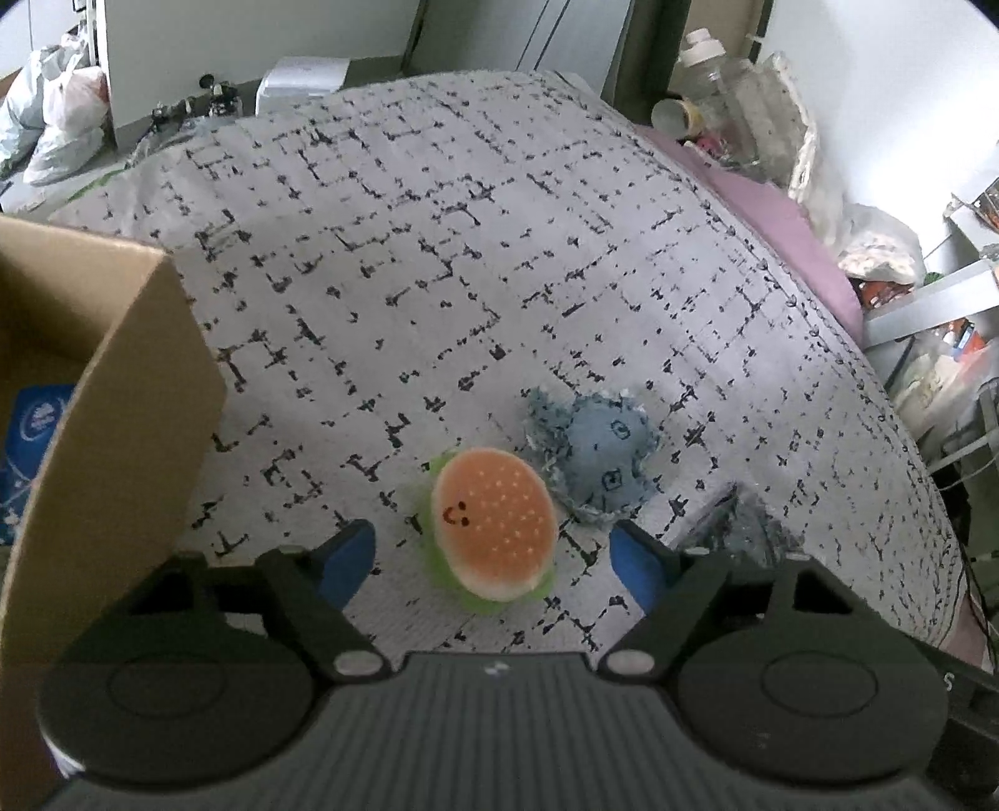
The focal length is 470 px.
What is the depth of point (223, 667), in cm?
5.2
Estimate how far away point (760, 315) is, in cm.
31.4
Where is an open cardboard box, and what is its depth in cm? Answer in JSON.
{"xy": [107, 400], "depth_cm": 8.5}
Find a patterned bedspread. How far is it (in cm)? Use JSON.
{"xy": [437, 262], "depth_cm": 24.3}
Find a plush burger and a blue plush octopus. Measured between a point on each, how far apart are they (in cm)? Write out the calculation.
Plush burger: at (495, 523), depth ≈ 15.9 cm
Blue plush octopus: at (600, 459), depth ≈ 20.1 cm
Offset in the image plane ≈ 5.0 cm
Depth offset = 20.1 − 15.9 = 4.2 cm
Straight-line distance = √(offset in the image plane² + depth offset²) = √(5.0² + 4.2²) = 6.5 cm
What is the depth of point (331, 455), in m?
0.18
